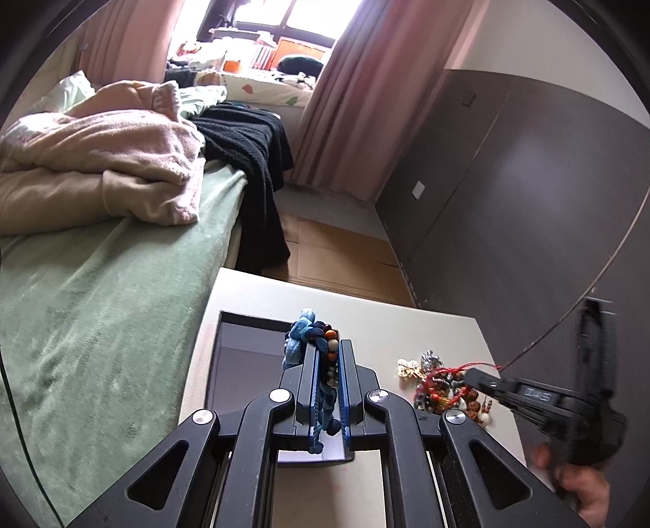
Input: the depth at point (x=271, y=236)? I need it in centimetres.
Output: 81.7 centimetres
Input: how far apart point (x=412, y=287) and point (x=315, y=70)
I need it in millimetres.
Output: 1471 millimetres
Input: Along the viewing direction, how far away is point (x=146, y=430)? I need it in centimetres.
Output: 14.3 centimetres
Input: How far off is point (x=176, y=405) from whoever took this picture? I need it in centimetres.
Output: 17.9 centimetres
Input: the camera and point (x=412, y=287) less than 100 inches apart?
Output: yep
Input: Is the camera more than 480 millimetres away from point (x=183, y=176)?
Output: nope
